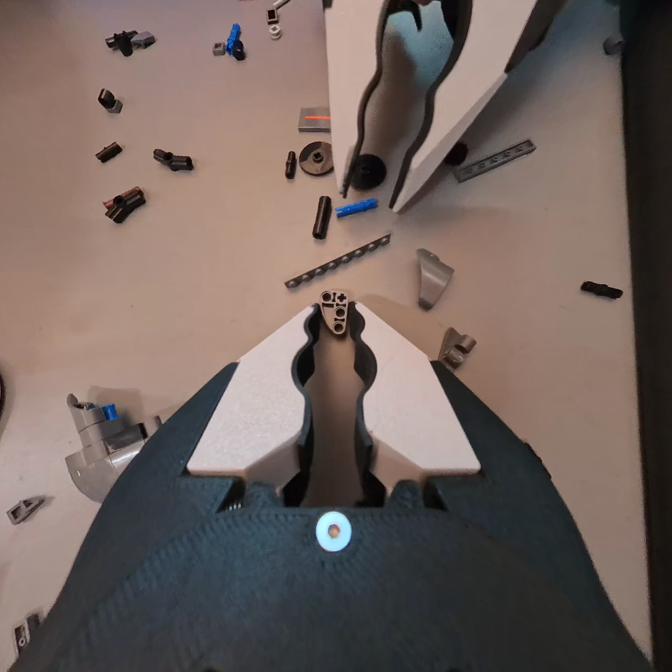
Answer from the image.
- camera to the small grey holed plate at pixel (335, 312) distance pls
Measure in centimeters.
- From the lens, the small grey holed plate at pixel (335, 312) is about 15.0 cm away.
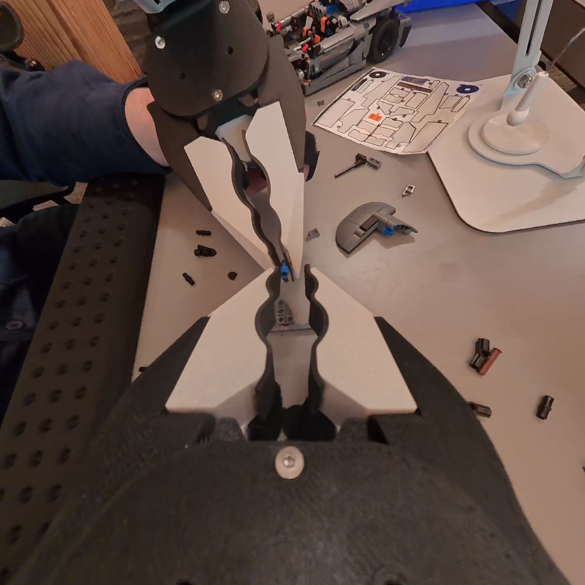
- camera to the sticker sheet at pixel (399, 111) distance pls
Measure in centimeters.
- From the lens, the sticker sheet at pixel (399, 111) is about 31.5 cm away.
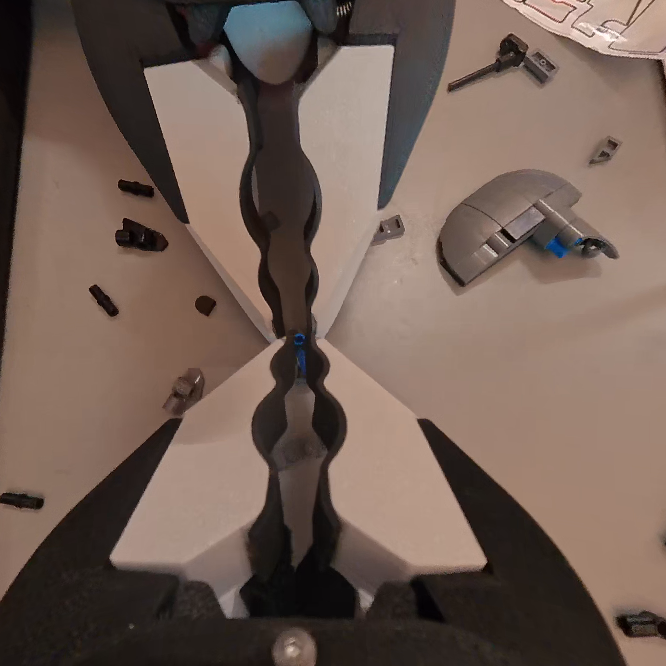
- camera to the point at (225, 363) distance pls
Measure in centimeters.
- From the lens, the point at (225, 363) is about 17.2 cm away.
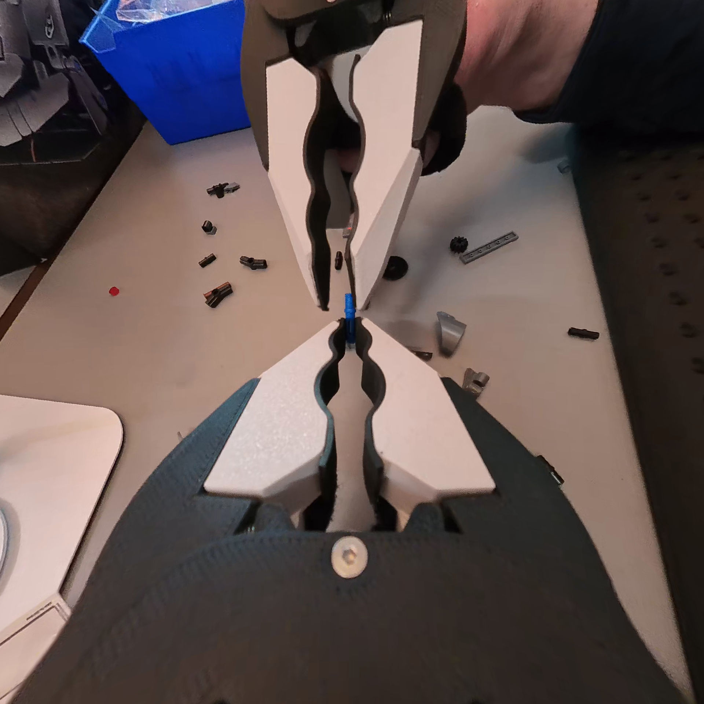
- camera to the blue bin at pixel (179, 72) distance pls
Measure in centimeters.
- From the lens, the blue bin at pixel (179, 72) is about 30.3 cm away.
